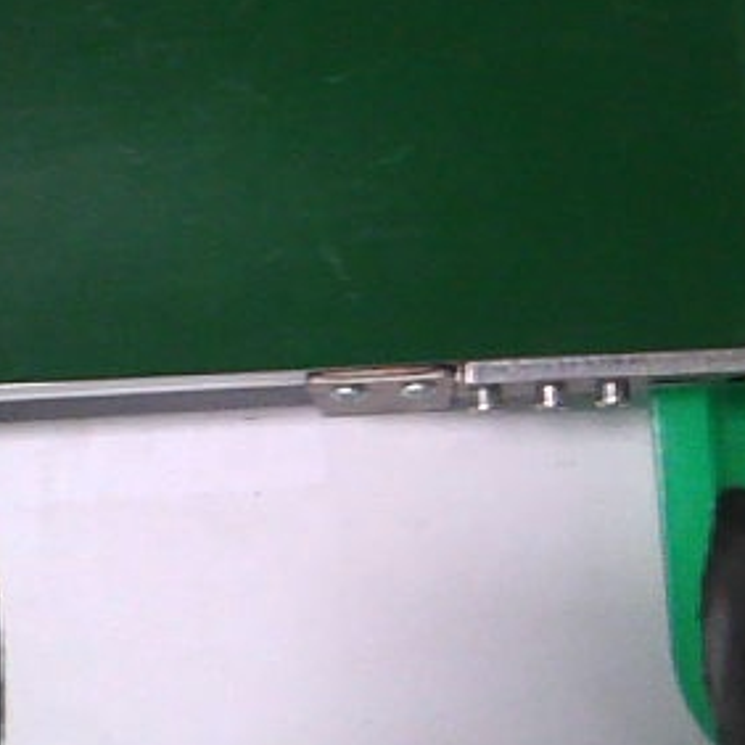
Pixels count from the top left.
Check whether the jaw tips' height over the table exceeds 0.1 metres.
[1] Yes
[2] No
1
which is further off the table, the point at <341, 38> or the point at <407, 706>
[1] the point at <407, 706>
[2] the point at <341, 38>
2
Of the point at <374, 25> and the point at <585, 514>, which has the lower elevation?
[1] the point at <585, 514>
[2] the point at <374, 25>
1
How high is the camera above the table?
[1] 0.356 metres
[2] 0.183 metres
1
